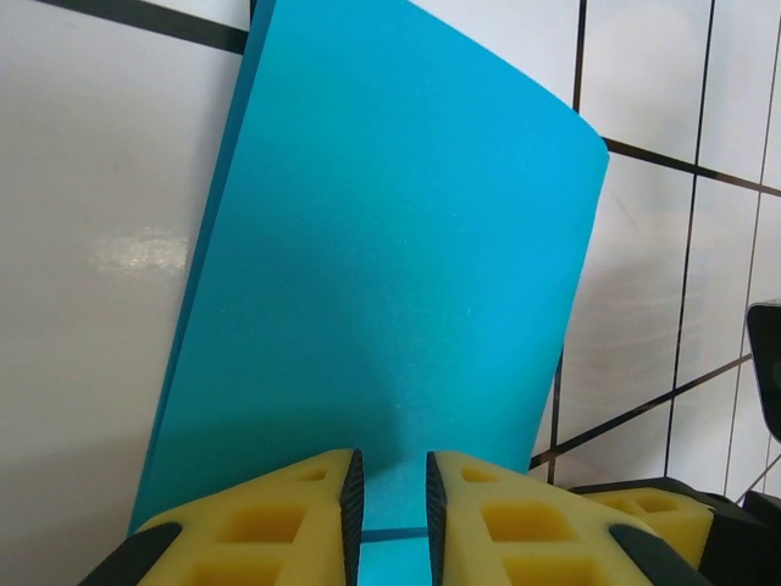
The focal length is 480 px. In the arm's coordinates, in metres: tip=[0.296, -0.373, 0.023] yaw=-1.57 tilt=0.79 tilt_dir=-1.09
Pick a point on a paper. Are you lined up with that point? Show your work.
Paper: pixel (391, 269)
Spot straight below the gripper: (360, 452)
Gap right in the image ≈ 0.007 m
Gap up in the image ≈ 0.039 m
Image right, in the arm's axes = (cos(yaw), sin(yaw)) = (cos(-1.57), sin(-1.57)) = (0.001, -1.000)
Image up, in the arm's axes = (-sin(yaw), cos(yaw)) = (1.000, 0.001)
Move = gap right × image right + gap up × image up = 0.007 × (0.001, -1.000) + 0.039 × (1.000, 0.001) = (0.039, -0.007) m
Target = tip + move = (0.296, -0.373) + (0.039, -0.007) = (0.335, -0.380) m
Length of the move = √(0.039² + (-0.007)²) = 0.040 m
Lined up (within 0.02 m)? 0.040 ≥ 0.02, so no
